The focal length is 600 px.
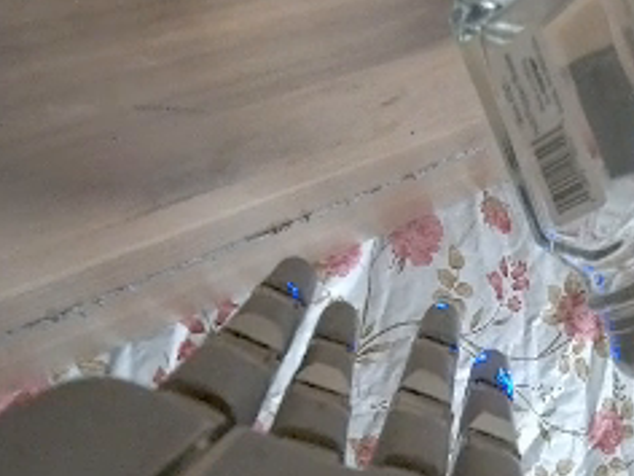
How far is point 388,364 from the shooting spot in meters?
0.616

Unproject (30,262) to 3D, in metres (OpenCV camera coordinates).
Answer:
(-0.085, 0.009, 0.223)

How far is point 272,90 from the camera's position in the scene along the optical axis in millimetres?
164

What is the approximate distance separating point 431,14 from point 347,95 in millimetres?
39

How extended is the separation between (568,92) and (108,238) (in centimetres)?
16.1

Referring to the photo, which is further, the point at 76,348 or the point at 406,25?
the point at 76,348

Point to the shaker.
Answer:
(592,95)

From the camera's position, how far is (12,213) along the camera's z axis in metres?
0.175

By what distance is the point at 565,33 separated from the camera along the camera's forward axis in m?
0.128

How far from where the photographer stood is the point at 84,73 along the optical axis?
126mm

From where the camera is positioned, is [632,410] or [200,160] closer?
[200,160]

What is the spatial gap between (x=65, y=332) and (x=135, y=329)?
0.133 m

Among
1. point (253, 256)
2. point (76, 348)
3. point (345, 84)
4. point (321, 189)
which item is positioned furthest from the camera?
point (76, 348)

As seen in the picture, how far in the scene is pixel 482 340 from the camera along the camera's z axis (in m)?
0.626

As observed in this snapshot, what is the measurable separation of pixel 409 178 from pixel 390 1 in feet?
0.762

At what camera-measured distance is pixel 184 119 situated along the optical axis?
6.27 inches

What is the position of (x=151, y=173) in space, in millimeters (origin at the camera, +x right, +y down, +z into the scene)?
(-41, -15, 188)

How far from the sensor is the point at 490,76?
0.141m
